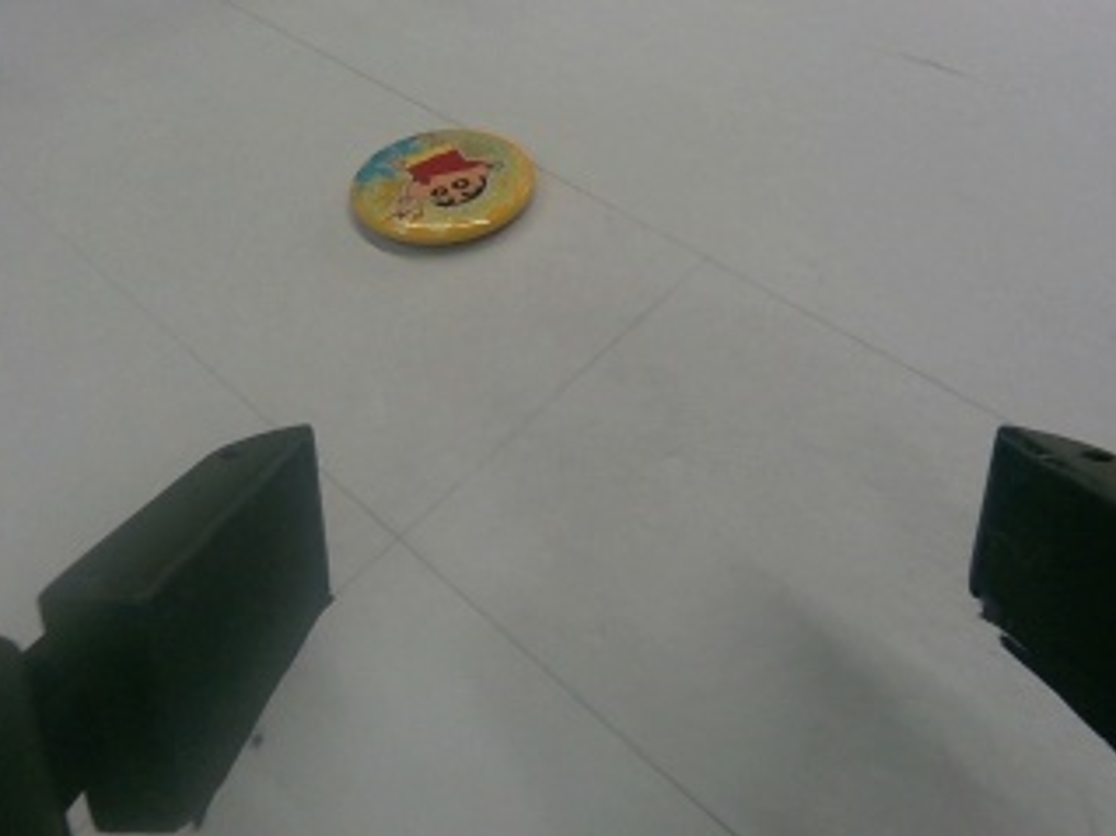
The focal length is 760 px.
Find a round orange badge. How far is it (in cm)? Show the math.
Pixel: (442, 183)
Opposite edges: (355, 187), (533, 187)
Apparent span = 533 - 355 = 178 px
Real span ≈ 4.2 cm
Distance from the camera = focal length × real span / apparent span = 760 × 4.2 / 178 = 17.9 cm
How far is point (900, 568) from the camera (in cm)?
13.0
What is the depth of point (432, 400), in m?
0.151
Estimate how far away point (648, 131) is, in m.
0.203
